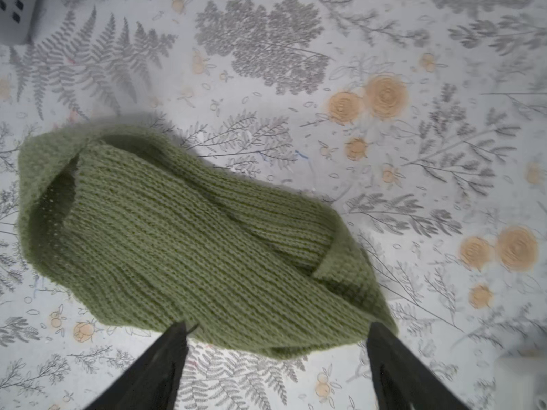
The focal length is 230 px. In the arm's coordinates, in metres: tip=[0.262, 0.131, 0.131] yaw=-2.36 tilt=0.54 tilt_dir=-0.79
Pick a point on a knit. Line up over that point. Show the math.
Knit: at (168, 240)
Where the gripper would land: (278, 278)
Error right in the picture: about -0.093 m
Error up in the picture: about 0.029 m
Picture right, in the arm's axes = (cos(yaw), sin(yaw)) = (cos(-2.36), sin(-2.36)) = (-0.710, -0.704)
Picture up, in the arm's axes = (-sin(yaw), cos(yaw)) = (0.704, -0.710)
Move = error right * picture right + error up * picture up = -0.093 * (-0.710, -0.704) + 0.029 * (0.704, -0.710) = (0.086, 0.045) m
Goal = tip + move = (0.262, 0.131) + (0.086, 0.045) = (0.348, 0.176) m
Length of the move = sqrt(0.086^2 + 0.045^2) = 0.097 m
Lined up to begin with (within 0.02 m)? 0.097 >= 0.02, so no
